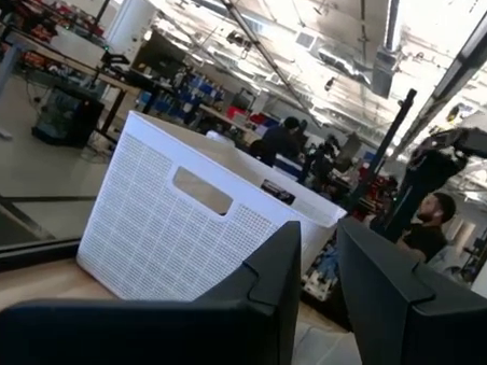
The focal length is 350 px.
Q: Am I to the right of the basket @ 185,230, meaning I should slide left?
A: yes
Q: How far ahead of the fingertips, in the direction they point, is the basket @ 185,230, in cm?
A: 27.6 cm in the pointing direction.
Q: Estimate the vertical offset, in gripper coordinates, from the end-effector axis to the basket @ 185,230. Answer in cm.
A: Move 15.3 cm down.
